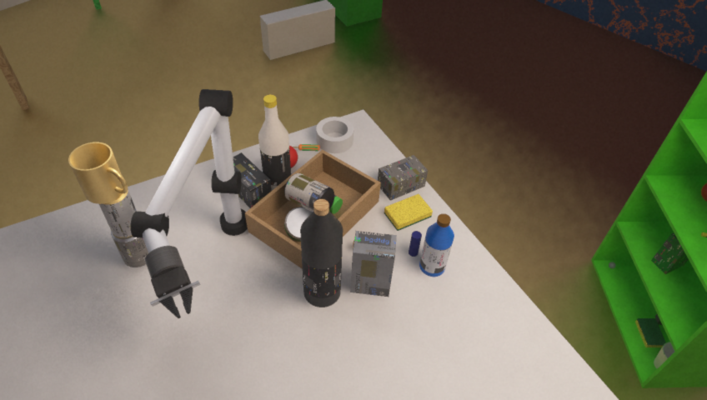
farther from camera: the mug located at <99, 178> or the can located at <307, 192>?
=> The can.
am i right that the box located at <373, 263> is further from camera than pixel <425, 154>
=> No.
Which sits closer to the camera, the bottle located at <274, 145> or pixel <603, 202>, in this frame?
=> The bottle located at <274, 145>.
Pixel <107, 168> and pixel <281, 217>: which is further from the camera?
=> Pixel <281, 217>.
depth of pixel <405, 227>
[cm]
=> 144 cm.
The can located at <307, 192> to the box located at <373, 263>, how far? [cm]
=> 26 cm.
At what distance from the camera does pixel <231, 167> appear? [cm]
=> 126 cm.
